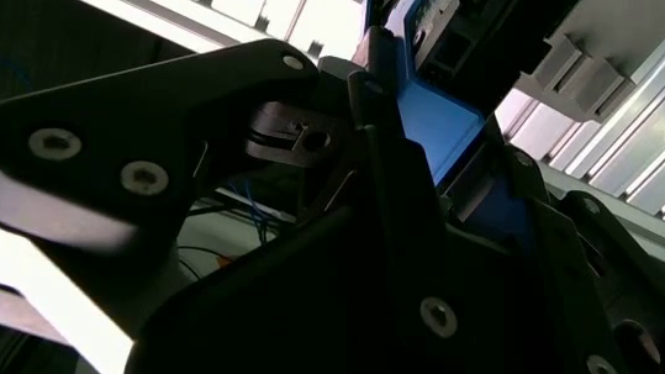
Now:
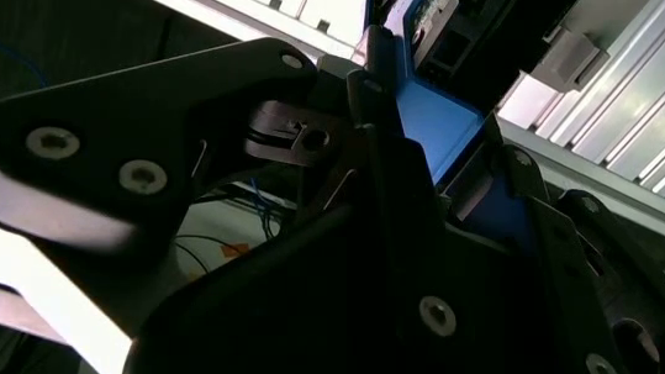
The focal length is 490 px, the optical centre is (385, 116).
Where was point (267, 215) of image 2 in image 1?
[263, 226]
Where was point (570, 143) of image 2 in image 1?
[587, 175]
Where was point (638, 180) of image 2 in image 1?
[660, 215]
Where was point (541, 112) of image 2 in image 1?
[556, 142]
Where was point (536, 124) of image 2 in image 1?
[550, 154]
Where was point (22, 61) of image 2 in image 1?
[12, 68]
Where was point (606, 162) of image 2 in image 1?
[626, 195]
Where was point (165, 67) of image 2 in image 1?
on the gripper
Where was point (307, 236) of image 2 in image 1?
on the gripper
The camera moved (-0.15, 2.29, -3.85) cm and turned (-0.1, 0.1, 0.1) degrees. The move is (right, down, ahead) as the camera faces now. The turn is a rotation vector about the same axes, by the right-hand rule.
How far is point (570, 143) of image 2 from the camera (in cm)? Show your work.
Same point in image 1: (587, 175)
Lens distortion: small
With the camera's turn undone = (587, 175) rotated by (0.1, -0.1, -0.1) degrees = (586, 174)
Parallax in y = 174 − 143 = 31 px
Pixels from centre = 174 − 116 = 58 px
Depth = (focal length × move down − pixels from centre × move ahead) / parallax = (490 × 2.29 − 58 × (-3.85)) / 31 = (1122.1 − (-223.3)) / 31 = 1345.4 / 31 = 43.4 cm
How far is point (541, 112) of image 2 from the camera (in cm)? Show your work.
Same point in image 1: (556, 142)
Lens distortion: small
With the camera's turn undone = (556, 142) rotated by (0.1, -0.1, -0.1) degrees = (555, 141)
Parallax in y = 141 − 112 = 29 px
Pixels from centre = 141 − 116 = 25 px
Depth = (focal length × move down − pixels from centre × move ahead) / parallax = (490 × 2.29 − 25 × (-3.85)) / 29 = (1122.1 − (-96.25)) / 29 = 1218.35 / 29 = 42.0 cm
